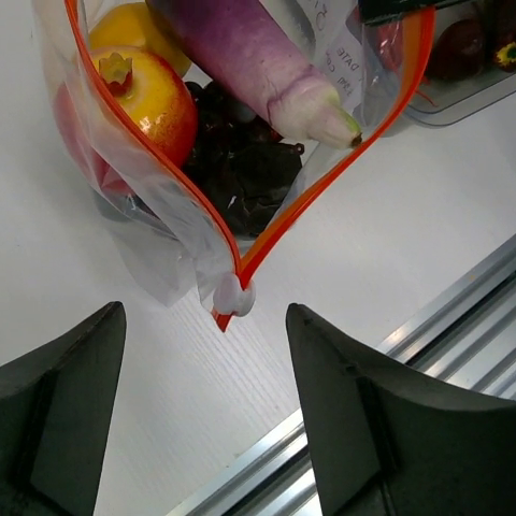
1. In 3D, how far are the fingertips from the yellow fruit near (128,26), in inches? Digits only.
7
2. Along the gripper's axis, how far is the purple vegetable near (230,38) ahead of the jaws, in inches? Digits only.
5
3. If the jaws kept going straight ahead, would they pass within 0.79 in of the purple vegetable?
no
